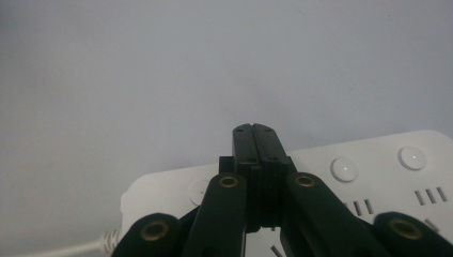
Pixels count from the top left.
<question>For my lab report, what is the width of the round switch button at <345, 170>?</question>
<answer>15 mm.</answer>
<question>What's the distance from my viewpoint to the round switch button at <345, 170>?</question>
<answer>136 mm.</answer>
